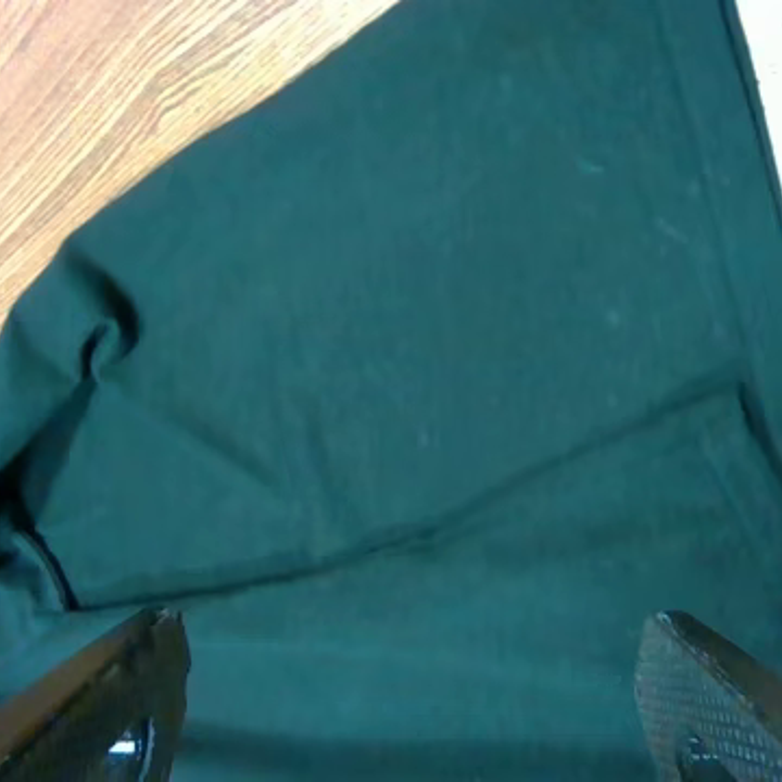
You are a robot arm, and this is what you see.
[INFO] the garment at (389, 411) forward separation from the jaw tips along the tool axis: 18.5 cm
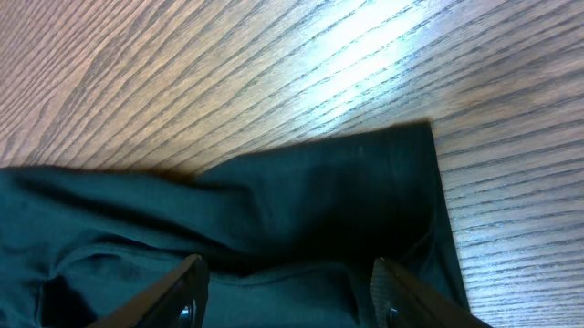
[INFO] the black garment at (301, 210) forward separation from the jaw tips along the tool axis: 7.8 cm
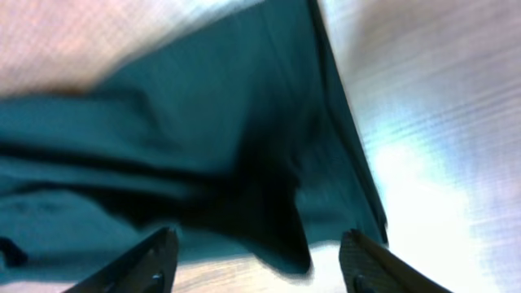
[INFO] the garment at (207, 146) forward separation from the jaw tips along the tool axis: 8.1 cm
